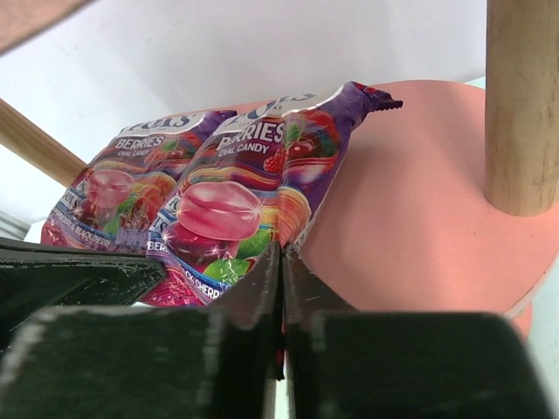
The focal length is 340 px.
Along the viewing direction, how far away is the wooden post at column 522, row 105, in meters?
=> 0.108 meters
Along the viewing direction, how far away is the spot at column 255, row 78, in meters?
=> 0.468 meters
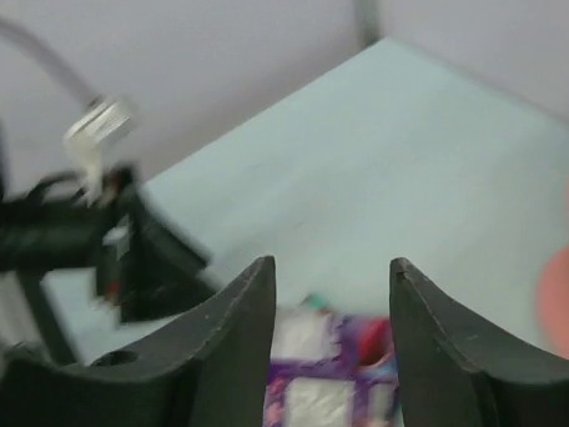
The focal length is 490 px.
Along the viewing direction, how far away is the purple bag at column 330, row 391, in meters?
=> 0.455 meters
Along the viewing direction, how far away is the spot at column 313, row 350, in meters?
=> 0.481 meters
